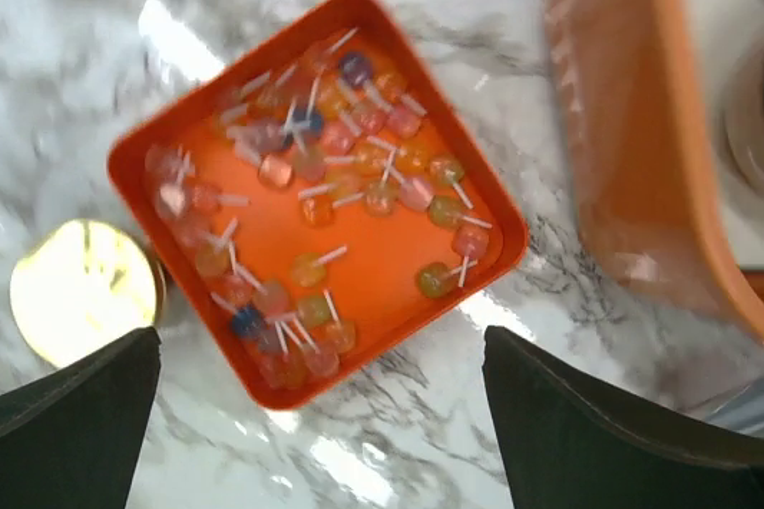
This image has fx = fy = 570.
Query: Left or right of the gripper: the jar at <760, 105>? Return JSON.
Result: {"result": "right"}
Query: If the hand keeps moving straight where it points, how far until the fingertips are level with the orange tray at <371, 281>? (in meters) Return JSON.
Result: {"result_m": 0.149}
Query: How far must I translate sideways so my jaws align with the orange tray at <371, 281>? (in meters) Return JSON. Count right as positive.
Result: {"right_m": 0.027}
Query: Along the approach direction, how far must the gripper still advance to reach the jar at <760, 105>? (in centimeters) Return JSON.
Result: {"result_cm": 15.7}
